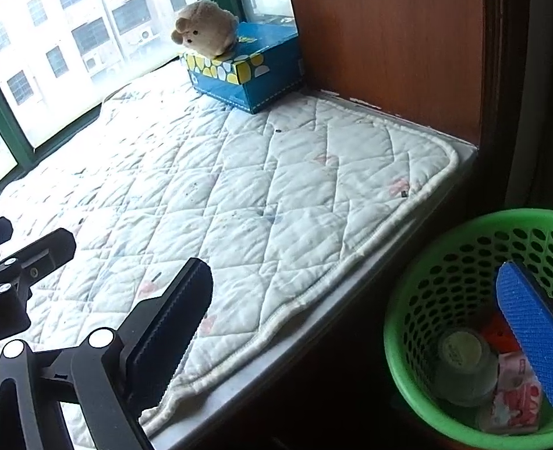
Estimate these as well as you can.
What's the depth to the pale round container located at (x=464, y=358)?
15.4 inches.
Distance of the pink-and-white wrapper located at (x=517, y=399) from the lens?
13.4 inches.
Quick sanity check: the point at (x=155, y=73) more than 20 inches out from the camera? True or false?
True.
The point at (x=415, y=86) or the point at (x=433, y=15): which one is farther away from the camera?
The point at (x=415, y=86).
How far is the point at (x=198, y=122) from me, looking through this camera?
22.6 inches.
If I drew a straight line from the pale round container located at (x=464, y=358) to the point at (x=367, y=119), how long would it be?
13.5 inches.
